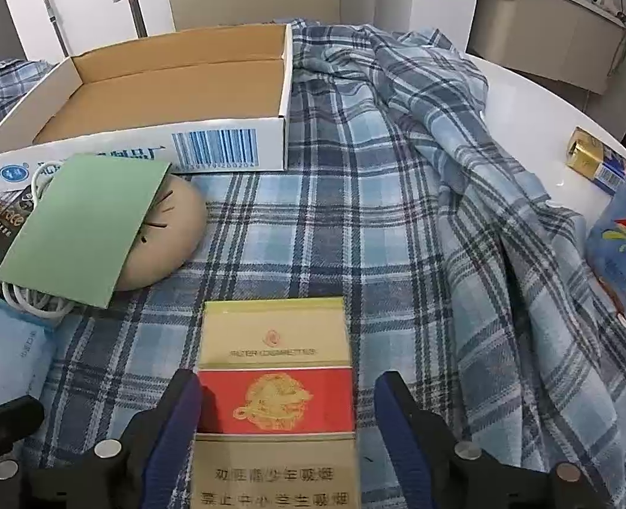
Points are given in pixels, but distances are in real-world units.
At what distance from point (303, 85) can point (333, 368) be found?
252mm

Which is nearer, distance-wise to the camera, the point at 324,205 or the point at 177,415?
the point at 177,415

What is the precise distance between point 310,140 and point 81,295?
6.86 inches

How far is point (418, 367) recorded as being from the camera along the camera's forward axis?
15.0 centimetres

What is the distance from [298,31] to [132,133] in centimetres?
24.9

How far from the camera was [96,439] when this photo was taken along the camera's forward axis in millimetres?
122

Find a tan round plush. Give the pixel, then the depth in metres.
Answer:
[171, 236], 0.169 metres

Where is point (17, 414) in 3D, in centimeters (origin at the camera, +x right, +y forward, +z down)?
(-12.0, 10.3, 6.3)

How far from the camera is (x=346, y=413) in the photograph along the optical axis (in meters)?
0.114

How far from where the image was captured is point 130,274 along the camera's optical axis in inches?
6.21

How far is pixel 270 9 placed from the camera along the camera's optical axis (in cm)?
94.0

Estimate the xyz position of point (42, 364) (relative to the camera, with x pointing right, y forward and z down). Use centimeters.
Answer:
(-12.1, 12.7, 4.7)

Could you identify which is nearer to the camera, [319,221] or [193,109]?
[319,221]

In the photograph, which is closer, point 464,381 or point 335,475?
point 335,475

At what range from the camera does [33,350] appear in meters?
0.124

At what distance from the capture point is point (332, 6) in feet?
3.102

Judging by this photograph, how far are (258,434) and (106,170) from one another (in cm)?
16.4

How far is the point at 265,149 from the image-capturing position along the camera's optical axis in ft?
0.684
